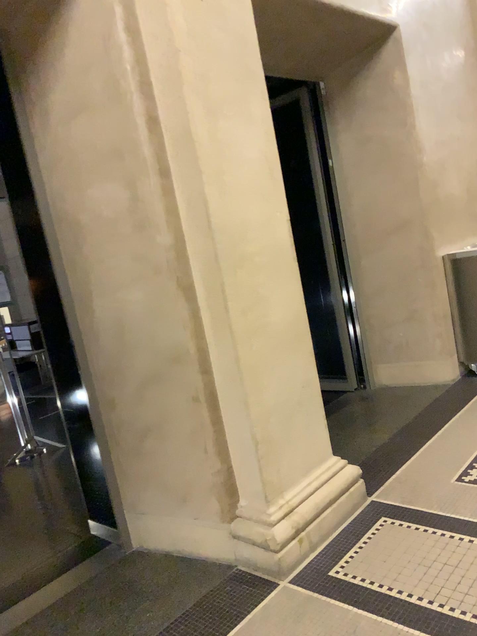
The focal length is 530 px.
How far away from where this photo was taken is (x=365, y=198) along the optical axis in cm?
422

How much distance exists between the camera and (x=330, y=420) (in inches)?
159

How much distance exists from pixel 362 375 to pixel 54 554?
111 inches

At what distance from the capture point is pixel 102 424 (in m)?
2.61

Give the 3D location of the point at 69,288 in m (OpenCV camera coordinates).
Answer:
(-0.79, -0.11, 2.50)

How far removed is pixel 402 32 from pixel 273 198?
2.43m

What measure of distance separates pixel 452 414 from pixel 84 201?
266 cm

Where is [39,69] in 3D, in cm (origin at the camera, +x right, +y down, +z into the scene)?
(-87, -106, 233)

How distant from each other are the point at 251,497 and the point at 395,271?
2513 mm

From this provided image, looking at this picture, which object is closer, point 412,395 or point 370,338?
point 412,395

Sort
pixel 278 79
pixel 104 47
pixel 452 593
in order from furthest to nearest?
pixel 278 79 > pixel 104 47 > pixel 452 593

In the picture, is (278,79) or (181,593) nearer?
(181,593)

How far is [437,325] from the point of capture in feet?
13.8

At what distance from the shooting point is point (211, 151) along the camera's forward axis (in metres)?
2.21

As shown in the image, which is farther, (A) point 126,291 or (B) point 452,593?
(A) point 126,291

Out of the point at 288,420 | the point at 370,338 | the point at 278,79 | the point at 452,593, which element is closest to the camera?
the point at 452,593

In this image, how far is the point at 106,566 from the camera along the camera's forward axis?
258 cm

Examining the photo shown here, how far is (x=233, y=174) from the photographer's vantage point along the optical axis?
2297mm

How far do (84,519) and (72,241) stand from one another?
1670mm

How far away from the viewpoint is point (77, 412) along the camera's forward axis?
2.78m

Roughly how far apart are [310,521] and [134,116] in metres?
1.91

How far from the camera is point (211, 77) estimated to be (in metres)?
2.23

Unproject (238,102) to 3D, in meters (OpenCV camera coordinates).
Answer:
(0.01, -0.93, 2.35)
